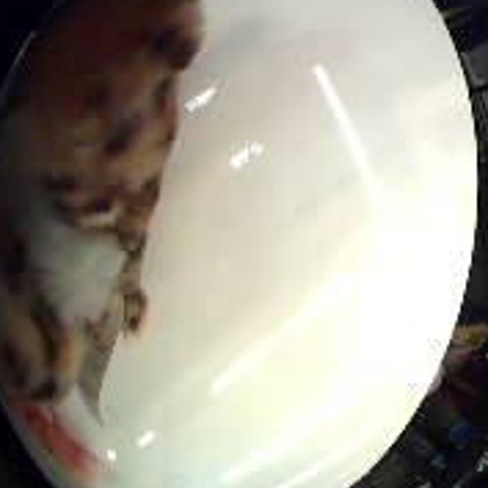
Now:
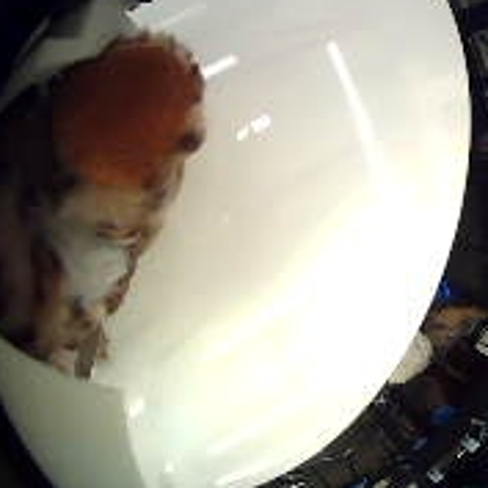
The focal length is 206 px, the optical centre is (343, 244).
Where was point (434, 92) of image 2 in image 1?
[442, 134]
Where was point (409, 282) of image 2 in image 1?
[424, 347]
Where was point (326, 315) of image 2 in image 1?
[339, 400]
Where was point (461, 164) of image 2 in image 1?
[473, 210]
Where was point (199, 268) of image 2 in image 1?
[198, 383]
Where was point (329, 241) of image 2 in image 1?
[337, 335]
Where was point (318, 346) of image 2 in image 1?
[333, 425]
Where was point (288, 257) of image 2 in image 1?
[293, 361]
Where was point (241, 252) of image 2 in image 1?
[240, 364]
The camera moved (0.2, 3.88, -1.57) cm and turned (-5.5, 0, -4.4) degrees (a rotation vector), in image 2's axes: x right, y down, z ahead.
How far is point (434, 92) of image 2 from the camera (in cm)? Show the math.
Match in image 1: (442, 134)
Lens distortion: too large to triangulate
Depth by eye ≈ 13.1 cm
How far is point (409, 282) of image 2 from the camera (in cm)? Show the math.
Match in image 1: (424, 347)
Lens distortion: too large to triangulate
Depth by eye ≈ 16.7 cm
